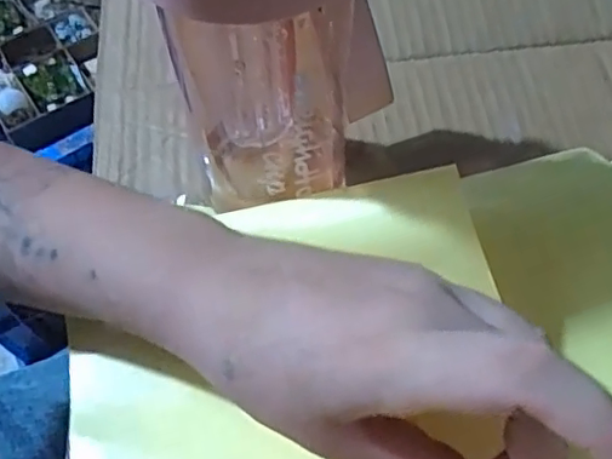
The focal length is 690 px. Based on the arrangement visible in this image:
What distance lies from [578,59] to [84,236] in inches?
11.50

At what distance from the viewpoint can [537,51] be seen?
0.399 m

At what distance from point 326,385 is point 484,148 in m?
0.198

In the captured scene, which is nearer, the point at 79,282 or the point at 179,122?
the point at 79,282

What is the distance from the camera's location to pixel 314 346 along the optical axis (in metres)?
0.217

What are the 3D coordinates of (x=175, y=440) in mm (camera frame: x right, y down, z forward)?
(-54, 87, 291)

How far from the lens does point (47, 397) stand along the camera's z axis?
0.473m

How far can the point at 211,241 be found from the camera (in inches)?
10.30

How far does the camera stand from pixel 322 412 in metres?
0.221

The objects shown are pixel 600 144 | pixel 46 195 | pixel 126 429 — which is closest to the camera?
pixel 46 195

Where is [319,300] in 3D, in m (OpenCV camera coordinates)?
(0.004, 0.023, 0.227)

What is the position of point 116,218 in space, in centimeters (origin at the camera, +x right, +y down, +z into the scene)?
(-7.4, -0.4, 26.8)

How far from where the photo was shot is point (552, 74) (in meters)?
0.390

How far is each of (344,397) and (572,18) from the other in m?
0.300

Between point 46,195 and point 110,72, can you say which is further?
point 110,72

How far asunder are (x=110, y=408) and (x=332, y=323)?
0.130 meters

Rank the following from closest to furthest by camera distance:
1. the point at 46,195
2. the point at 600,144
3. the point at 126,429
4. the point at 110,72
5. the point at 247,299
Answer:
the point at 247,299 → the point at 46,195 → the point at 126,429 → the point at 600,144 → the point at 110,72

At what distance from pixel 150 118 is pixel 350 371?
0.227 m

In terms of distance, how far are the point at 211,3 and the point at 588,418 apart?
154 millimetres

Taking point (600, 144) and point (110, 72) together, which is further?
point (110, 72)

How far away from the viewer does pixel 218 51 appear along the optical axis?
330mm

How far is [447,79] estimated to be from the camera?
0.389m

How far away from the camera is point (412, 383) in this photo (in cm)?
19.9
